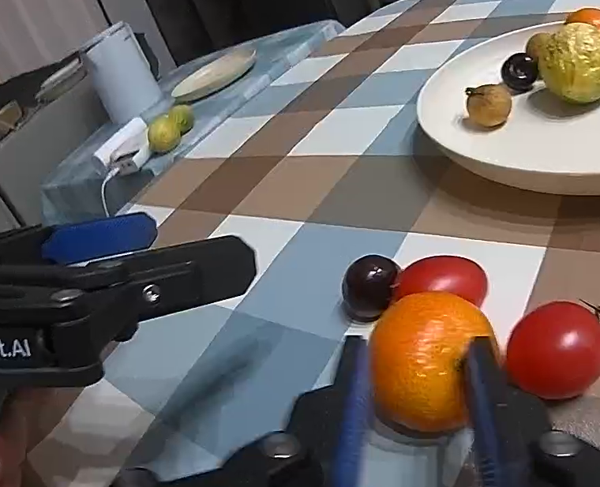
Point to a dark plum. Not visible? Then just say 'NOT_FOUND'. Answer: column 370, row 286
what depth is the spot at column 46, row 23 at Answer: It's roughly 310.0 cm from the lens.
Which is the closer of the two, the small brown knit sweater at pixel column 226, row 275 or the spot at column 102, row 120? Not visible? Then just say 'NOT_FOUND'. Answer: NOT_FOUND
